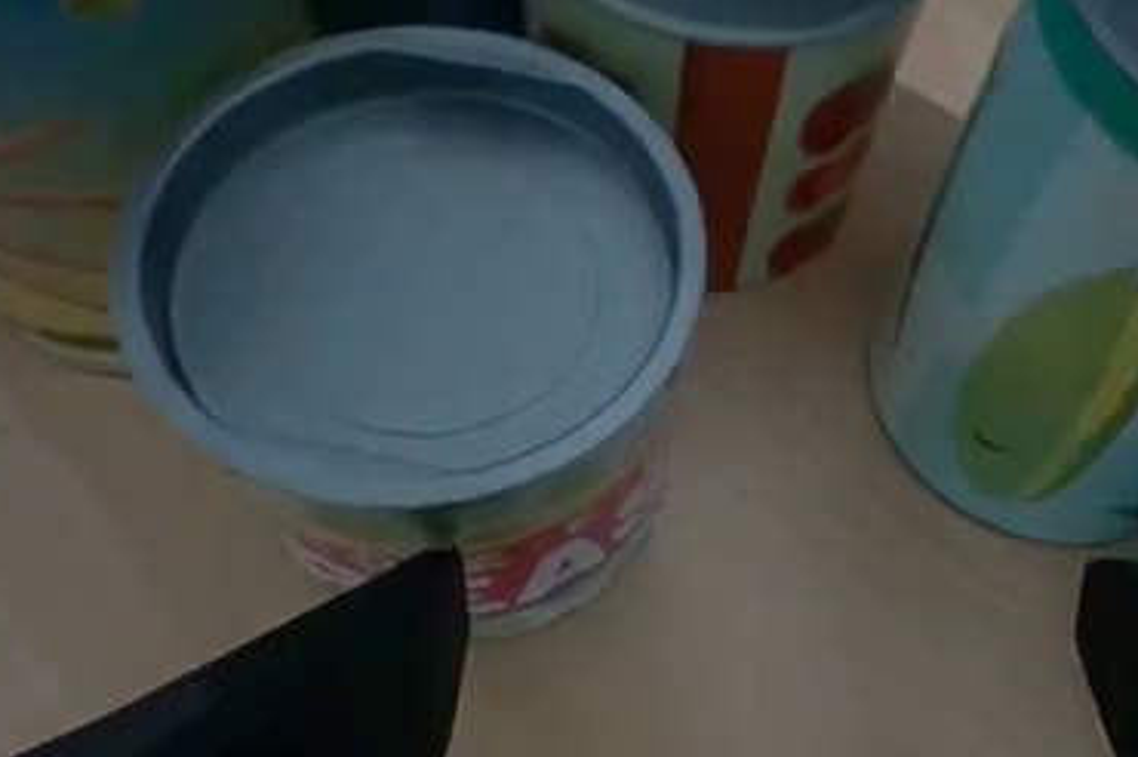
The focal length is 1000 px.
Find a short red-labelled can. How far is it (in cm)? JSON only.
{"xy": [416, 306], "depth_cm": 10.8}
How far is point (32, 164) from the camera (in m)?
0.12
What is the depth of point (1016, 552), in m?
0.16
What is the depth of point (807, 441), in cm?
16.4
